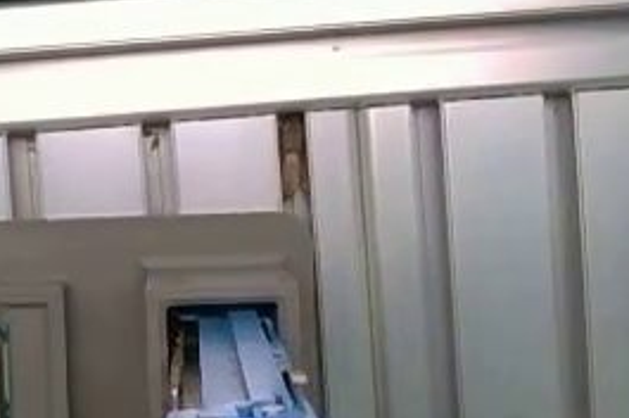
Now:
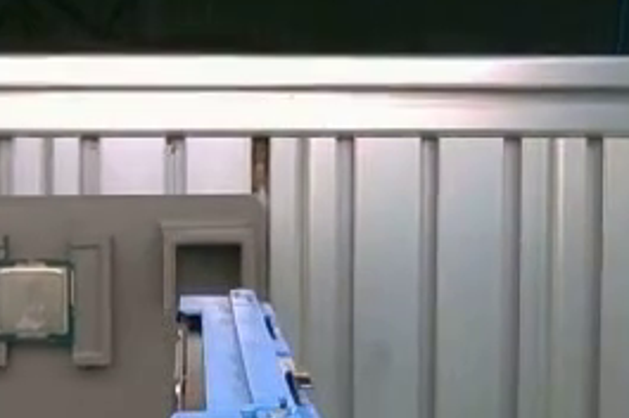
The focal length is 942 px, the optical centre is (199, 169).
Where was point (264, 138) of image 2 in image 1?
[296, 115]
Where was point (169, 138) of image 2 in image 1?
[146, 127]
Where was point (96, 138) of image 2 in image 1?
[31, 136]
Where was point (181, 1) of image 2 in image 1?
out of view
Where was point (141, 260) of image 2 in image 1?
[113, 323]
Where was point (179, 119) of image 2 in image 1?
[158, 94]
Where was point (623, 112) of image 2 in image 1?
out of view
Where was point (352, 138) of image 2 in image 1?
[432, 103]
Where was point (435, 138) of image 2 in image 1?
[562, 94]
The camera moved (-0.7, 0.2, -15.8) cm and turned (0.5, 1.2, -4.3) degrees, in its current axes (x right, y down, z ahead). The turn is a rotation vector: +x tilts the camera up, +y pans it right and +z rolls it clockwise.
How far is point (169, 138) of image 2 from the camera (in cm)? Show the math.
In image 1: (146, 127)
Lens distortion: small
Without the rotation = (146, 127) rotated by (-0.5, -1.2, 4.3) degrees = (129, 131)
Shift in x = 129 - 169 = -40 px
Pixels from centre = 129 - 199 = -70 px
Depth = (focal length * move right - pixels from centre * move ahead) / shift = (942 * (-0.7) - (-70) * (-15.8)) / (-40) = (-659.4 - 1106) / (-40) = -1765.4 / (-40) = 44.1 cm
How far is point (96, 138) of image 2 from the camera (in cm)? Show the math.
In image 1: (31, 136)
Lens distortion: small
Without the rotation = (31, 136) rotated by (-0.5, -1.2, 4.3) degrees = (13, 131)
Shift in x = 13 - 96 = -83 px
Pixels from centre = 13 - 199 = -186 px
Depth = (focal length * move right - pixels from centre * move ahead) / shift = (942 * (-0.7) - (-186) * (-15.8)) / (-83) = (-659.4 - 2938.8) / (-83) = -3598.2 / (-83) = 43.4 cm
